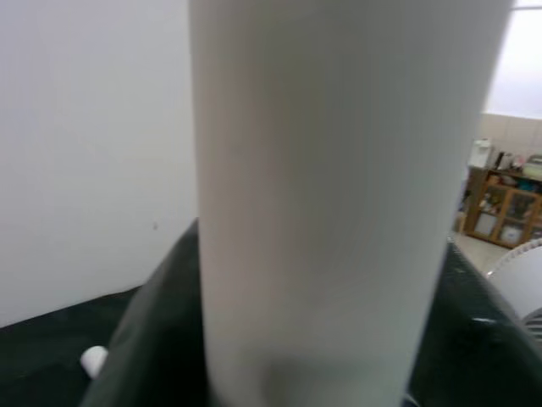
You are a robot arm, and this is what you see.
<question>Based on this photo, what's the distance between the spot at <365, 306> and the white plastic tube leg at <330, 203>? Answer in mm.</question>
<answer>They're about 21 millimetres apart.</answer>
<question>Compute the depth of the spot at <340, 142> in camera coordinates. Answer in mm.</question>
<answer>Looks like 50 millimetres.</answer>
<question>is the white plastic tube leg at <330, 203> further away than 72 millimetres from cam
Write 1 for yes and 0 for no.</question>
<answer>0</answer>
<question>What distance is the spot at <341, 159> from the camera at? Answer in mm.</question>
<answer>The spot at <341, 159> sits about 51 millimetres away.</answer>
<question>100 millimetres — is the spot at <235, 170> closer than that to the camera? Write 1 for yes and 0 for no.</question>
<answer>1</answer>
